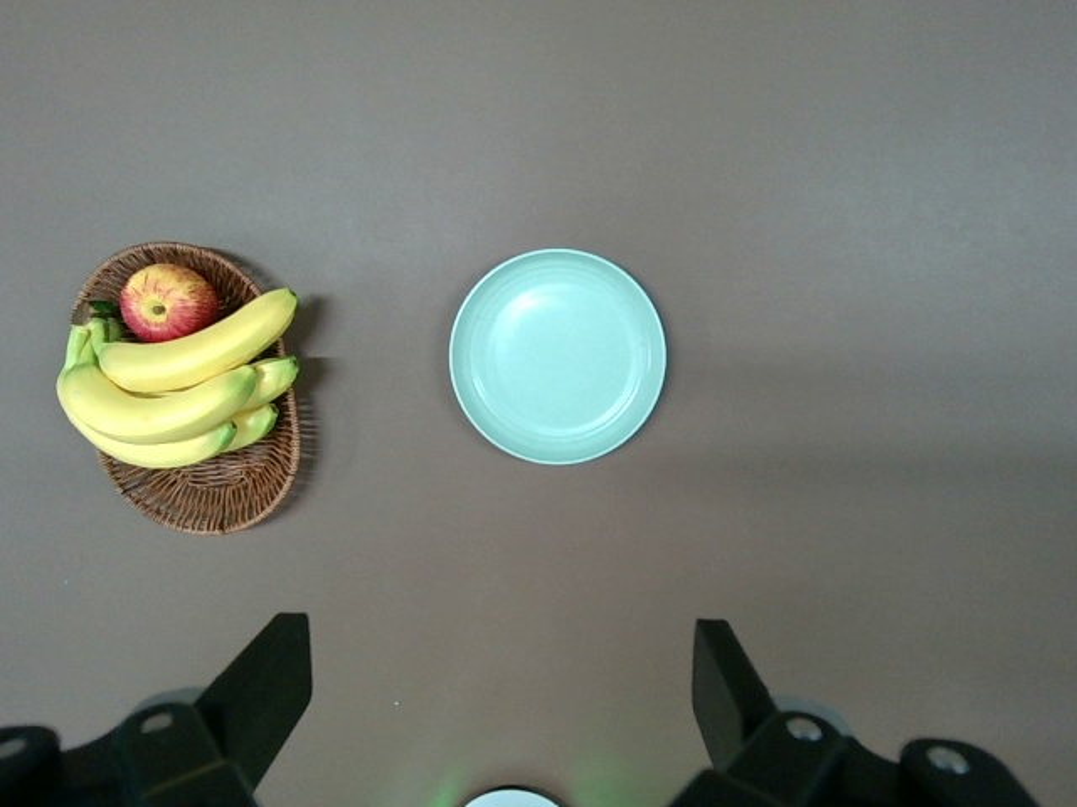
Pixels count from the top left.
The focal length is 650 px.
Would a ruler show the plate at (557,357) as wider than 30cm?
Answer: No
